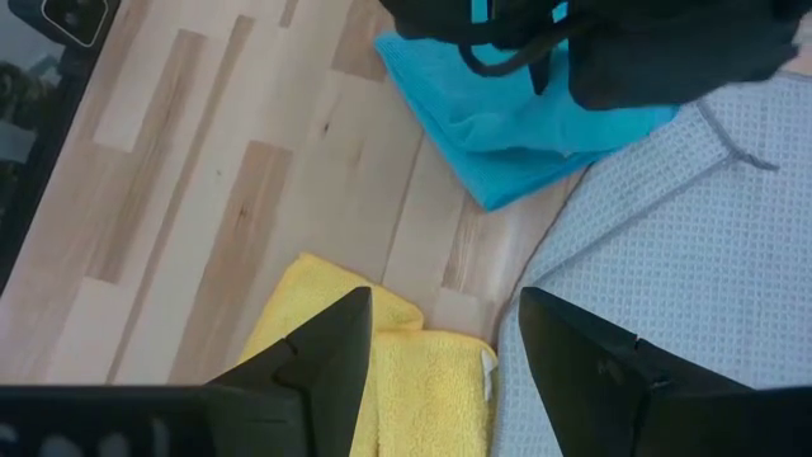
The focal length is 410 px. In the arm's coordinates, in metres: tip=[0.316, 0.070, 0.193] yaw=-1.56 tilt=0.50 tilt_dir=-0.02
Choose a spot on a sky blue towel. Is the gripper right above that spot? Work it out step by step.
Sky blue towel: at (514, 137)
Where the gripper would land: (417, 294)
Offset right in the picture ~ 0.066 m
Offset up in the picture ~ 0.108 m
Picture right, in the arm's axes = (cos(yaw), sin(yaw)) = (cos(-1.56), sin(-1.56)) = (0.011, -1.000)
Picture up, in the arm's axes = (-sin(yaw), cos(yaw)) = (1.000, 0.011)
Move = offset right * picture right + offset up * picture up = 0.066 * (0.011, -1.000) + 0.108 * (1.000, 0.011) = (0.109, -0.065) m
Target = tip + move = (0.316, 0.070) + (0.109, -0.065) = (0.425, 0.005) m
Length of the move = sqrt(0.109**2 + (-0.065)**2) = 0.127 m
Lined up (within 0.02 m)? 0.127 >= 0.02, so no
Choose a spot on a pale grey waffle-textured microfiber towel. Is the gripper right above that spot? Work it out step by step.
Pale grey waffle-textured microfiber towel: at (675, 249)
Where the gripper would land: (417, 294)
Offset right in the picture ~ 0.202 m
Offset up in the picture ~ 0.035 m
Picture right, in the arm's axes = (cos(yaw), sin(yaw)) = (cos(-1.56), sin(-1.56)) = (0.011, -1.000)
Picture up, in the arm's axes = (-sin(yaw), cos(yaw)) = (1.000, 0.011)
Move = offset right * picture right + offset up * picture up = 0.202 * (0.011, -1.000) + 0.035 * (1.000, 0.011) = (0.037, -0.202) m
Target = tip + move = (0.316, 0.070) + (0.037, -0.202) = (0.353, -0.132) m
Length of the move = sqrt(0.037**2 + (-0.202)**2) = 0.205 m
Lined up (within 0.02 m)? 0.205 >= 0.02, so no
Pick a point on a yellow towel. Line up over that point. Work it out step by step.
Yellow towel: at (426, 401)
Where the gripper would land: (417, 294)
Offset right in the picture ~ 0.006 m
Offset up in the picture ~ -0.076 m
Picture right, in the arm's axes = (cos(yaw), sin(yaw)) = (cos(-1.56), sin(-1.56)) = (0.011, -1.000)
Picture up, in the arm's axes = (-sin(yaw), cos(yaw)) = (1.000, 0.011)
Move = offset right * picture right + offset up * picture up = 0.006 * (0.011, -1.000) + (-0.076) * (1.000, 0.011) = (-0.076, -0.007) m
Target = tip + move = (0.316, 0.070) + (-0.076, -0.007) = (0.240, 0.063) m
Length of the move = sqrt((-0.076)**2 + (-0.007)**2) = 0.076 m
Lined up to begin with (within 0.02 m)? 0.076 >= 0.02, so no
